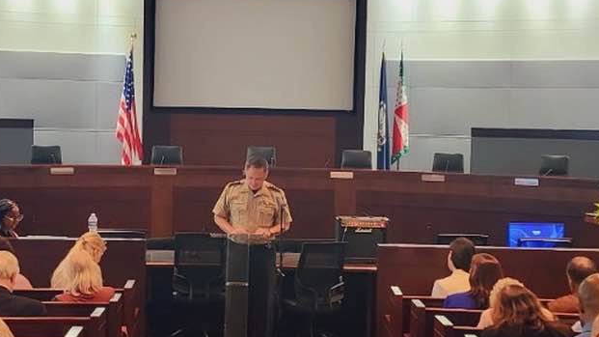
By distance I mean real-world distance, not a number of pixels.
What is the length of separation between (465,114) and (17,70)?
6.55m

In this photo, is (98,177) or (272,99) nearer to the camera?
(98,177)

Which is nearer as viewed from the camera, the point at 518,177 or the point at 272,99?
the point at 518,177

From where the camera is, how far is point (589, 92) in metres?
13.9

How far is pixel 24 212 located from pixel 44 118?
10.5ft

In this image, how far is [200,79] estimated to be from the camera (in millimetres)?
14280

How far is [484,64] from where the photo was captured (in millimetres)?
14390

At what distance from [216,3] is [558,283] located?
26.4ft

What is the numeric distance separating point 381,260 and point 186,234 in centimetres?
166

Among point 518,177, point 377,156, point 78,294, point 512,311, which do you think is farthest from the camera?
point 377,156

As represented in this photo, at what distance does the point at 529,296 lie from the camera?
4.56m

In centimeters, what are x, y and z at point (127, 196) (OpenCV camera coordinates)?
(-205, 33, 1169)

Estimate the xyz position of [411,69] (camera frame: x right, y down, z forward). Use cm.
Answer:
(166, -147, 1467)

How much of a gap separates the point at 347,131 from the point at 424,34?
187cm

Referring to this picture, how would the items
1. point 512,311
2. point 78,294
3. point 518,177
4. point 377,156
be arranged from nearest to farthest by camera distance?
1. point 512,311
2. point 78,294
3. point 518,177
4. point 377,156

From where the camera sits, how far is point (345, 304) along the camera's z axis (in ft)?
28.4

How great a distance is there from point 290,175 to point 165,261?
354 centimetres

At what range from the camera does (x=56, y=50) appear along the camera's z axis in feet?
47.2

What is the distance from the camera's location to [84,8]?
14.5 m

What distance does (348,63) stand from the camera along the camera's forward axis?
47.2 feet

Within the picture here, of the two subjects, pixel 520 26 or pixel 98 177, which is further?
pixel 520 26

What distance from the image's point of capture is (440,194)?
463 inches

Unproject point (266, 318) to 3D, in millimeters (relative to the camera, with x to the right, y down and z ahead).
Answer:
(-241, 1095, 7234)
